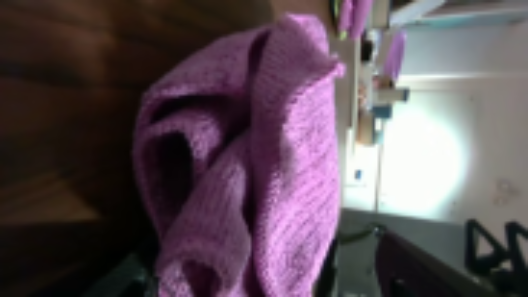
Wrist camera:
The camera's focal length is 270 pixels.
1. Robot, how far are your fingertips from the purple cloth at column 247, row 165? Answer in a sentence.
The purple cloth at column 247, row 165 is 3.5 cm away.
